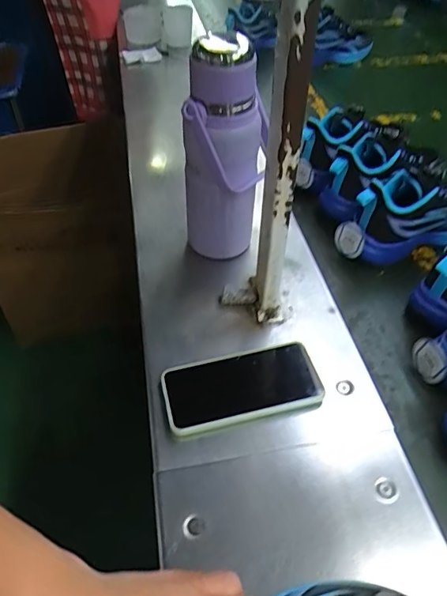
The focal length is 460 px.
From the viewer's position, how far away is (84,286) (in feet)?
4.078

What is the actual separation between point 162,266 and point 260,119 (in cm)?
23.6

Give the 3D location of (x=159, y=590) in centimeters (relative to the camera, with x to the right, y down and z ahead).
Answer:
(-3.4, 15.5, 24.6)

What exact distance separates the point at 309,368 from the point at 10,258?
906 mm

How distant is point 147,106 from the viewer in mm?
1243

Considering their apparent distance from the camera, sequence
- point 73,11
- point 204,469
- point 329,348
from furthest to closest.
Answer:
point 73,11, point 329,348, point 204,469

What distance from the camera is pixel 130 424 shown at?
1.482 metres

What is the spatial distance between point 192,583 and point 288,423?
0.772 feet

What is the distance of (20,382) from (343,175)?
1.146 meters

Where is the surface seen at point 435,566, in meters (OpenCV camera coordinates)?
(0.171, 0.216, 0.374)

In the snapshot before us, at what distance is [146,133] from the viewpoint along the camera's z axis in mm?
1282

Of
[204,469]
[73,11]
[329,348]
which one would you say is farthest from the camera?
[73,11]

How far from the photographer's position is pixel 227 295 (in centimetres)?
57.7

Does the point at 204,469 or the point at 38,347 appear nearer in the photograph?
the point at 204,469

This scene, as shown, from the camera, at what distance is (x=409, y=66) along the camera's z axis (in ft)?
3.882

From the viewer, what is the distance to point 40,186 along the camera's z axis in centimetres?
143.5

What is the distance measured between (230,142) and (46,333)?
3.310ft

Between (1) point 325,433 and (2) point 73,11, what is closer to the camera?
(1) point 325,433

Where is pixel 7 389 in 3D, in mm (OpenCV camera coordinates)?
(-657, 277, 1413)

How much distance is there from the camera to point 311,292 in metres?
0.595

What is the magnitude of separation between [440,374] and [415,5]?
152.0 cm

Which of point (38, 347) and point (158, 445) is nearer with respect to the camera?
point (158, 445)

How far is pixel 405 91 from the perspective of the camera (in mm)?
1208
